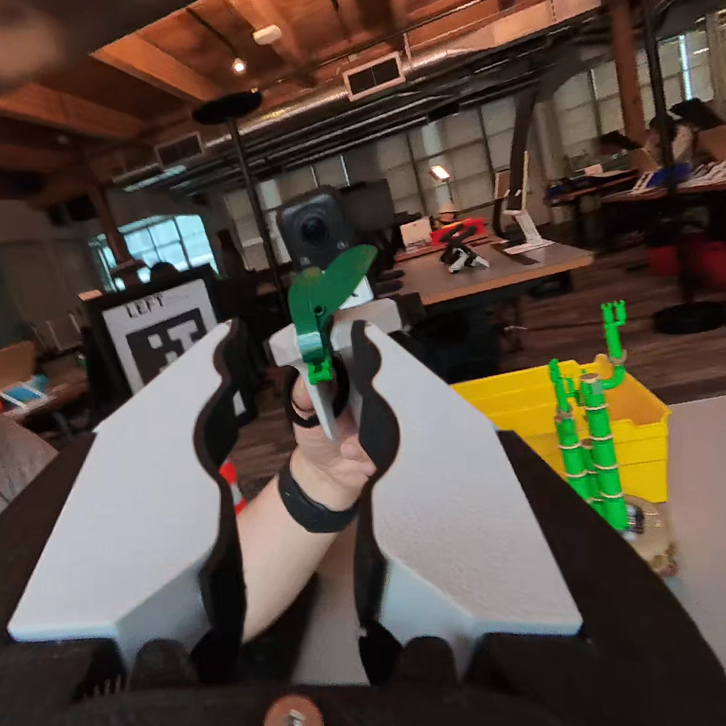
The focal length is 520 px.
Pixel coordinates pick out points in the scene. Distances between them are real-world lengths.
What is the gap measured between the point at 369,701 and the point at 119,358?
822 mm

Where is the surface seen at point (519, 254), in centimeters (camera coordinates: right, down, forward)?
(57.8, -41.2, 209.6)

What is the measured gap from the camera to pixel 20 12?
2.804 metres

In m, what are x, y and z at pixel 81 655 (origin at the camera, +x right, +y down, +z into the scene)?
(-0.033, 0.034, 0.056)

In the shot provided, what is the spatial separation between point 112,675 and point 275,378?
4526 millimetres

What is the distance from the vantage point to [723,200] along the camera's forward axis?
3.472 m

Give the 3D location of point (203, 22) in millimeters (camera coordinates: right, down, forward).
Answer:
(-1562, -3221, 4807)

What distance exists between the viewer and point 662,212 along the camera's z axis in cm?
430.9

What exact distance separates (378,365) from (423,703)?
2.74 inches

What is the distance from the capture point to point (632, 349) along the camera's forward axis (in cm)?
309.9

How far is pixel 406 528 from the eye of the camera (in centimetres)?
7.6

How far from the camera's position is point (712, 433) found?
672mm

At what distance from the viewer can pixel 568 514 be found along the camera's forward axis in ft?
0.267

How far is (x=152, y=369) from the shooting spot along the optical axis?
82.0 cm

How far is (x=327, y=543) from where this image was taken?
16.06 inches
